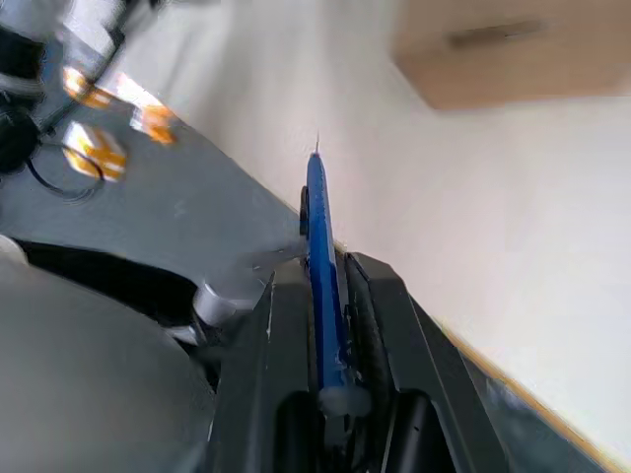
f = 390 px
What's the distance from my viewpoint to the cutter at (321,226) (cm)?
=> 10.0cm
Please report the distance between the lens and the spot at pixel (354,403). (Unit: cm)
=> 6.1cm
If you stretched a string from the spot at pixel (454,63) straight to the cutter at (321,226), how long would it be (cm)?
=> 12.2cm
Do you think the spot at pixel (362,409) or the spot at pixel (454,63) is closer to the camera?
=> the spot at pixel (362,409)
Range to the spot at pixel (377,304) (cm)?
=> 7.0cm
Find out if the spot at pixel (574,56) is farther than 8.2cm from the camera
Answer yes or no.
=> yes
